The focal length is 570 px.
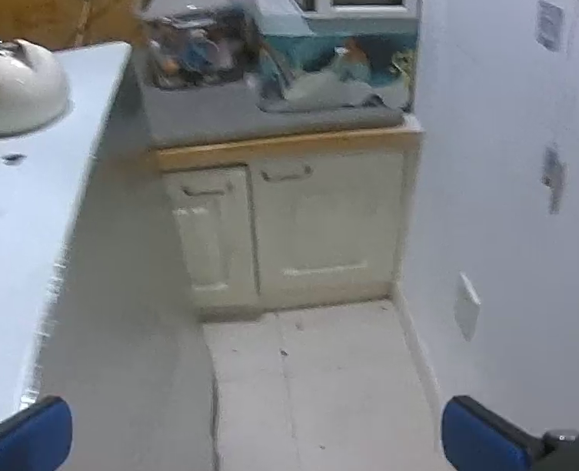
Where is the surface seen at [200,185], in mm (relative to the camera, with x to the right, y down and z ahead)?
(-188, -106, 1205)

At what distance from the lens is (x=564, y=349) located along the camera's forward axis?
26.94 inches

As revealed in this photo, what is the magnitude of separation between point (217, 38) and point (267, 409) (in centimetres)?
85.2

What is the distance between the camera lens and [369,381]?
1309 mm

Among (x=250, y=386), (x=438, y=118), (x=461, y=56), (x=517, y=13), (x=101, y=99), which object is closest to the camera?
(x=517, y=13)

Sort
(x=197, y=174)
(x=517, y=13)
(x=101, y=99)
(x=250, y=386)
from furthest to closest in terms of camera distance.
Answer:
(x=250, y=386) > (x=197, y=174) > (x=101, y=99) > (x=517, y=13)

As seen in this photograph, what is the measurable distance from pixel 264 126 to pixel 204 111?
0.496 feet

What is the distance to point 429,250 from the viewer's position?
1.216 metres

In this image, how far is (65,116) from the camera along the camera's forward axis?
29.60 inches

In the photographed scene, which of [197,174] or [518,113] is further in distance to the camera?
[197,174]

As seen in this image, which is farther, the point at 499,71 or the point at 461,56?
the point at 461,56

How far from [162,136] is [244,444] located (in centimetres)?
67.7

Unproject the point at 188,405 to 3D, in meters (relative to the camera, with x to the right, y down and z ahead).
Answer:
(-0.176, 0.297, 0.960)

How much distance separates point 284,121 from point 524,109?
555mm

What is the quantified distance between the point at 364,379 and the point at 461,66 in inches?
29.41

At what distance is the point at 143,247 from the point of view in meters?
0.840

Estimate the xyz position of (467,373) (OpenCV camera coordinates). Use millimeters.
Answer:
(342, 259, 1034)

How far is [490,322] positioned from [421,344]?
392 millimetres

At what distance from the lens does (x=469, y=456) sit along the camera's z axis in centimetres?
11.0

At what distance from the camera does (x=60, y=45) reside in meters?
1.532

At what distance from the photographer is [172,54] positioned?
1.264 metres

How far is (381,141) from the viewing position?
120.5 cm
